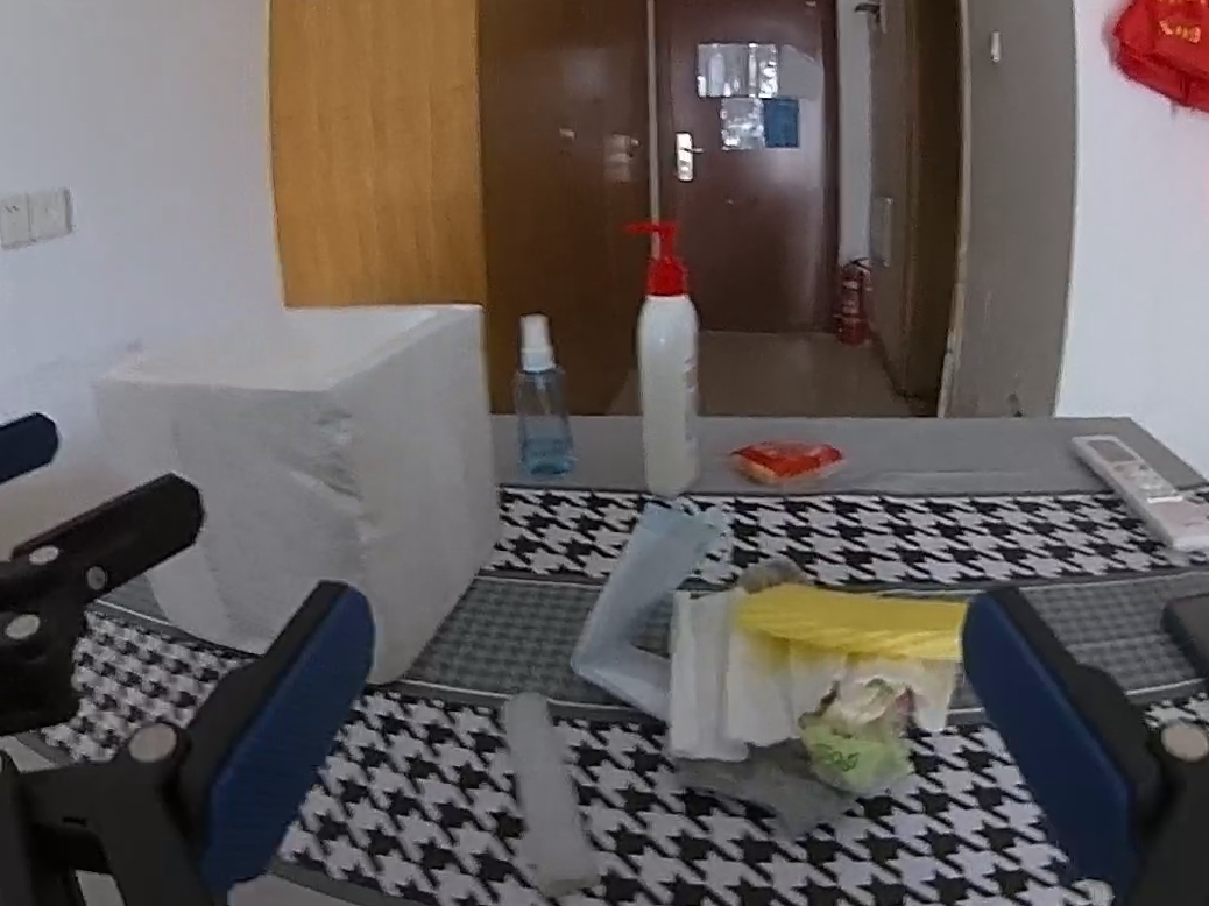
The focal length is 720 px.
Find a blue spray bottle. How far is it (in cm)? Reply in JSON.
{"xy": [538, 407], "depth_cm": 55.8}
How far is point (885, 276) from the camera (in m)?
3.340
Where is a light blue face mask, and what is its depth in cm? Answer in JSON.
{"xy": [652, 582], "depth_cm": 33.6}
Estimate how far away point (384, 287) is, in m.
1.620
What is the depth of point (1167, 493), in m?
0.443
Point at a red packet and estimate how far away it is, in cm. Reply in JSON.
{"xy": [782, 460], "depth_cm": 53.9}
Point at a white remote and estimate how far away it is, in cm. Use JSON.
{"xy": [1144, 488], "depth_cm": 45.5}
